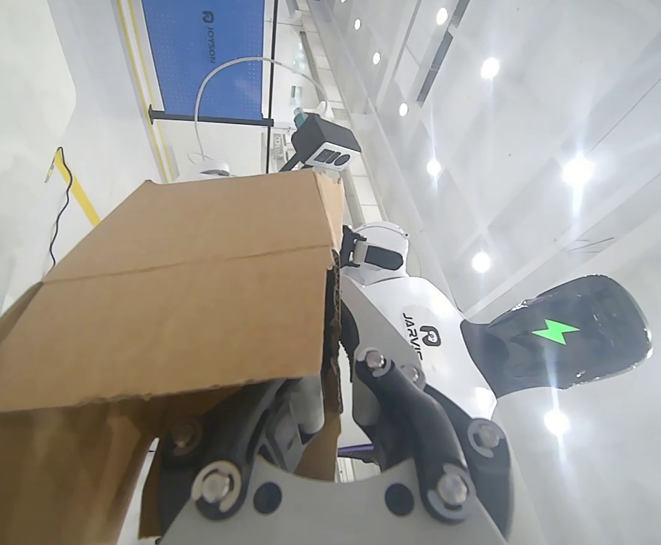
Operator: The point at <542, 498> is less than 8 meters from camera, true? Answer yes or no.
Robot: yes
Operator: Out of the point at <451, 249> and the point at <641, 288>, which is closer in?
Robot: the point at <641, 288>
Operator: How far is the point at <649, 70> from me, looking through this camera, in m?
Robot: 2.78 meters
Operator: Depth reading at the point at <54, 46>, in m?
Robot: 0.44 meters
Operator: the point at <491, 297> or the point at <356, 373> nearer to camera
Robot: the point at <356, 373>
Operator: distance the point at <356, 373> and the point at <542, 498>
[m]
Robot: 5.09 meters
